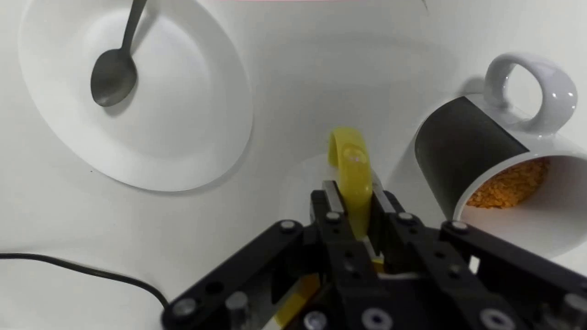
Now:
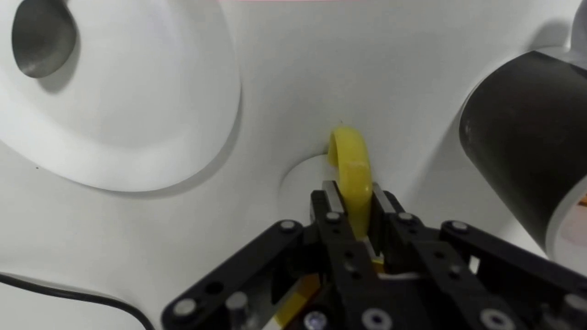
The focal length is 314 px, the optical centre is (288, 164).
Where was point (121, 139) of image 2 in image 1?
[161, 151]
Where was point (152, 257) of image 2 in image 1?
[175, 245]
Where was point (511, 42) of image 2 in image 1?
[447, 89]
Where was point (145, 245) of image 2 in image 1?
[171, 234]
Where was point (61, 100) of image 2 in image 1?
[119, 122]
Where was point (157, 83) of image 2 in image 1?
[192, 111]
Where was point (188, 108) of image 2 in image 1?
[213, 130]
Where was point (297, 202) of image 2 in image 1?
[294, 202]
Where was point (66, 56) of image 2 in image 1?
[126, 93]
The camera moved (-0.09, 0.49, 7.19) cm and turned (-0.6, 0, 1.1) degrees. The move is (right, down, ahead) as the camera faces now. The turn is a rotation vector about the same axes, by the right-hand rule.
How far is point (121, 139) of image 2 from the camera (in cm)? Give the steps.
In image 1: (161, 151)
Lens distortion: small
With the camera's turn undone = (161, 151) rotated by (0.6, 0, -1.1) degrees = (161, 150)
Shift in x = 161 − 121 = 40 px
Pixels from centre = 161 − 288 = -127 px
Depth = (focal length × move right − pixels from centre × move ahead) / shift = (314 × (-0.09) − (-127) × 7.19) / 40 = (-28.26 − (-913.13)) / 40 = 884.87 / 40 = 22.1 cm
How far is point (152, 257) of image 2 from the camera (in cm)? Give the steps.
In image 1: (175, 245)
Lens distortion: small
With the camera's turn undone = (175, 245) rotated by (0.6, 0, -1.1) degrees = (177, 244)
Shift in x = 177 − 152 = 25 px
Pixels from centre = 177 − 288 = -111 px
Depth = (focal length × move right − pixels from centre × move ahead) / shift = (314 × (-0.09) − (-111) × 7.19) / 25 = (-28.26 − (-798.09)) / 25 = 769.83 / 25 = 30.8 cm
